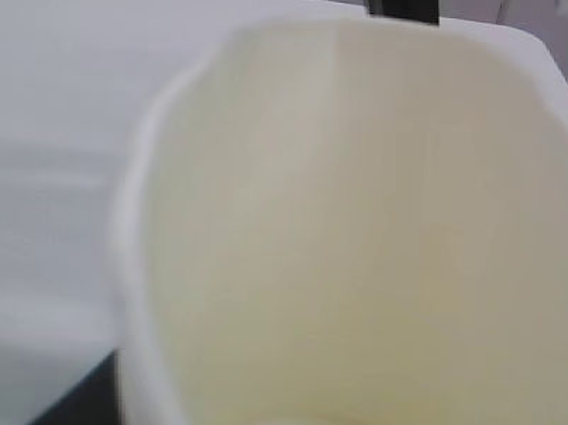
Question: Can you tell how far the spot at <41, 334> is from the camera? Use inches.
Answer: The spot at <41, 334> sits about 8.1 in away.

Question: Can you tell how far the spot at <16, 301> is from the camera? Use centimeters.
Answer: 21.5 cm or so.

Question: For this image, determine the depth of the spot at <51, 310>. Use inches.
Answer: Maybe 8.4 in.

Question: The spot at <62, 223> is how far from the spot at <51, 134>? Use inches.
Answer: My estimate is 2.6 in.

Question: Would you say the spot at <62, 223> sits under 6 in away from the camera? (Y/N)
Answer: N

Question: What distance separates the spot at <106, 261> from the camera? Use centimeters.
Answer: It's roughly 23.5 cm from the lens.

